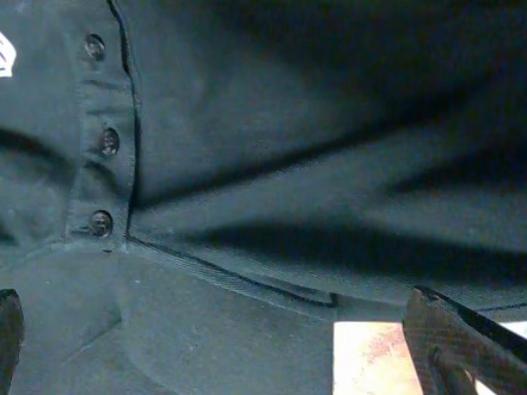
Operator check: the black garment at pixel 342,107 left or right of TCP?
Answer: right
In the picture from the camera on the wrist, what's the up/down difference between the black garment at pixel 342,107 and the gripper's direction line? (in millimeters)
Answer: up by 30 mm
Robot self-check: advance 54 mm in gripper direction; still short of the black garment at pixel 342,107? Yes or no?
Answer: yes
